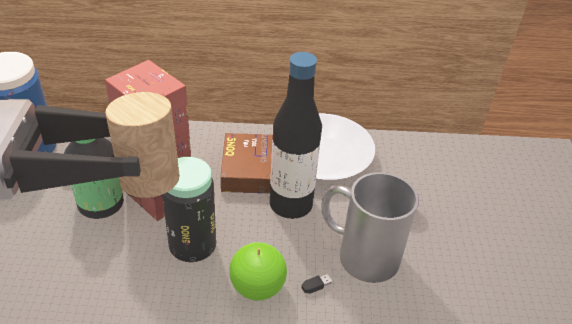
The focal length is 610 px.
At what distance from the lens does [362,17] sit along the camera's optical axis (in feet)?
4.041

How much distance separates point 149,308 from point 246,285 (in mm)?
121

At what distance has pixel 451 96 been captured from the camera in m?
1.357

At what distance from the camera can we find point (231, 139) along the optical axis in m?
0.890

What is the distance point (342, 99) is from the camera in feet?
4.485

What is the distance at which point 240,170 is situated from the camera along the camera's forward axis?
2.763 ft

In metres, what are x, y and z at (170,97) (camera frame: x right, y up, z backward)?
(-0.133, 0.074, -0.701)

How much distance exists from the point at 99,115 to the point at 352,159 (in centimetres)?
42.6

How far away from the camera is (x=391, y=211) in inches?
29.92

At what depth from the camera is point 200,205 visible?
0.688m

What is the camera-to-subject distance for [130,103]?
1.811ft

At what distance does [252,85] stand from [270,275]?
72.7cm

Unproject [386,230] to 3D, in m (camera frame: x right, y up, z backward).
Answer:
(0.111, -0.076, -0.685)

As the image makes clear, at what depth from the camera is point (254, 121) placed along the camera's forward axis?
1.413 metres

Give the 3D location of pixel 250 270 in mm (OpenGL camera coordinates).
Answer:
(-40, -122, -682)
